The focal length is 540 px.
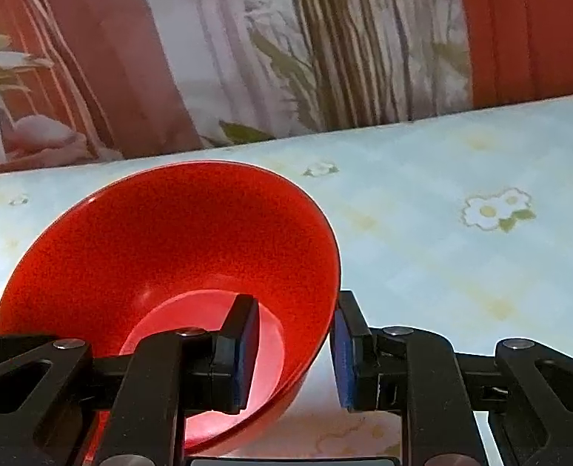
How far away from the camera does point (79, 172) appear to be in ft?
1.748

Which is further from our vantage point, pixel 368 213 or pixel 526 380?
pixel 368 213

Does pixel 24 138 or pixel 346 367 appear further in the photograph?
pixel 24 138

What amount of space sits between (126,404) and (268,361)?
0.102 m

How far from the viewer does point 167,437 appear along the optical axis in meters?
0.067

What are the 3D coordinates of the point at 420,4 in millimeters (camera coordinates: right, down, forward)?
(109, -183, 413)

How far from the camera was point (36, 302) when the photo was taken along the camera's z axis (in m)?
0.174

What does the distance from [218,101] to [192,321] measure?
0.383 m

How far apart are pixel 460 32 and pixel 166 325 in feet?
1.152

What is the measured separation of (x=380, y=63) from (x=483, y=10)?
104 mm

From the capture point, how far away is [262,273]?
0.626 ft

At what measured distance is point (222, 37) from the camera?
0.490 m

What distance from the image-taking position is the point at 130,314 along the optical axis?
201 millimetres

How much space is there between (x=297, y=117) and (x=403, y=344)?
45.2 cm

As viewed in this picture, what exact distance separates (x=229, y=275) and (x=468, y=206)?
0.651ft

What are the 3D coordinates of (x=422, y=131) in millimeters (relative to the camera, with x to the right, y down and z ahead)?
(107, -78, 422)

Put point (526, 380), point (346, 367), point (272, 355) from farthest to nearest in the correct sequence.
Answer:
1. point (272, 355)
2. point (346, 367)
3. point (526, 380)

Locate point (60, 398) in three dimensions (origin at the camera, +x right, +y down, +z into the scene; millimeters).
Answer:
(-33, 25, 75)

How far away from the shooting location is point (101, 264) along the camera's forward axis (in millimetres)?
195

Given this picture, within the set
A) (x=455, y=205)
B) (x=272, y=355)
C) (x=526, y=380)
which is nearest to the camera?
(x=526, y=380)

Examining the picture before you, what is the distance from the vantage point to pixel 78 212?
0.624 ft

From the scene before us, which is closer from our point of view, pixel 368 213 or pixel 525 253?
pixel 525 253

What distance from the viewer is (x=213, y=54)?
1.656ft
